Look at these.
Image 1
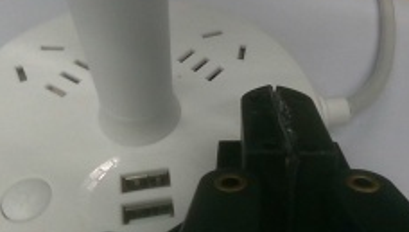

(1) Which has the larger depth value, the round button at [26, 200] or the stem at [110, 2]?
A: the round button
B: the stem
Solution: A
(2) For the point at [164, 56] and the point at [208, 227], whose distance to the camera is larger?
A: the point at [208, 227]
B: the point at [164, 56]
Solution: B
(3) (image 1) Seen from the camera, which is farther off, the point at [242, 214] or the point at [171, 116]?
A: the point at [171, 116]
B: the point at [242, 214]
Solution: A
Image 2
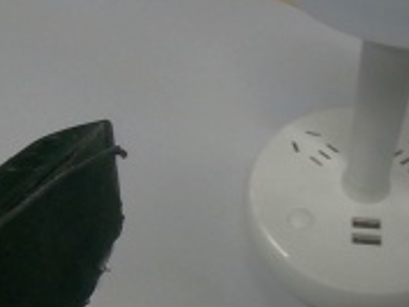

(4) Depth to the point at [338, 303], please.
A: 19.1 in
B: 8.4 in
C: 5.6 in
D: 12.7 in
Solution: B
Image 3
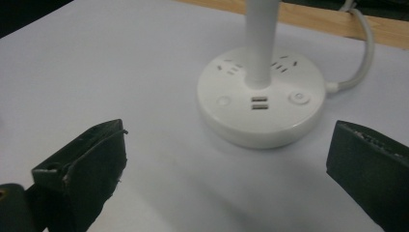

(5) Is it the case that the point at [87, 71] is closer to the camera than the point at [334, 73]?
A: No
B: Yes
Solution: A
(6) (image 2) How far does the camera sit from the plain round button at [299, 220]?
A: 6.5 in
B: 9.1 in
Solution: B
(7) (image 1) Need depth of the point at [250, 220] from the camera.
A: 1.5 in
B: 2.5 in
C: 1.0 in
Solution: B
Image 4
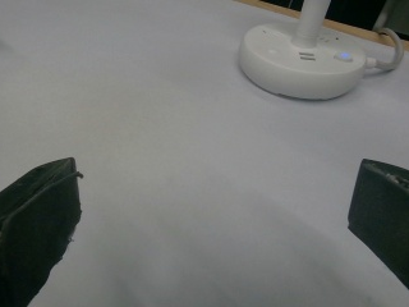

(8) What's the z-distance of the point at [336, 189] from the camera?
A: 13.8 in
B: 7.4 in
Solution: B
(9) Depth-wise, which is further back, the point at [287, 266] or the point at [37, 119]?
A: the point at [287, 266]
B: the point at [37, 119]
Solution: B
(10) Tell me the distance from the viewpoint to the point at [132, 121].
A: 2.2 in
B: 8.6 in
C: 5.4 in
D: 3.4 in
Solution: B
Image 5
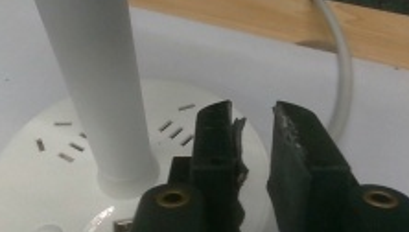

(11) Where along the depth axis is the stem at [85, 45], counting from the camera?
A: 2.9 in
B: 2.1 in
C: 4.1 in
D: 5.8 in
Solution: C
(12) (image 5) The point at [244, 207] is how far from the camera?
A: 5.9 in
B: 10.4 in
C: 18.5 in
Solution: A
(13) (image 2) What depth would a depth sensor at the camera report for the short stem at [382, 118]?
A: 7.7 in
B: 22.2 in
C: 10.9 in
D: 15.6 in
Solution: A
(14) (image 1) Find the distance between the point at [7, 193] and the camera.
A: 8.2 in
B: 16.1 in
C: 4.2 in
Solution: C
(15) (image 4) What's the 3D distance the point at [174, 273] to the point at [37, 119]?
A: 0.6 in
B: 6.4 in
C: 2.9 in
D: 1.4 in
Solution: B
